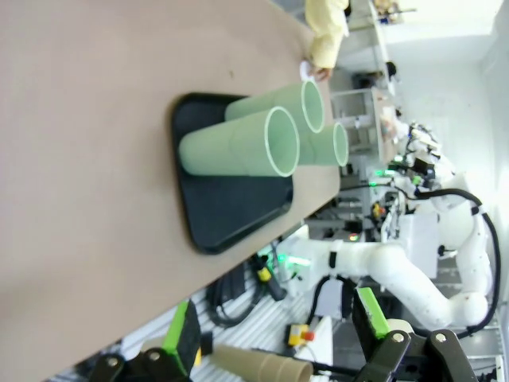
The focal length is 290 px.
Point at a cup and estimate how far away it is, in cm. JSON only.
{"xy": [255, 145], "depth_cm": 32.7}
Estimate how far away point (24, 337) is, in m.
0.213
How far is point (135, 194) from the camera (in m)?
0.355
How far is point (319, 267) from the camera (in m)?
0.910
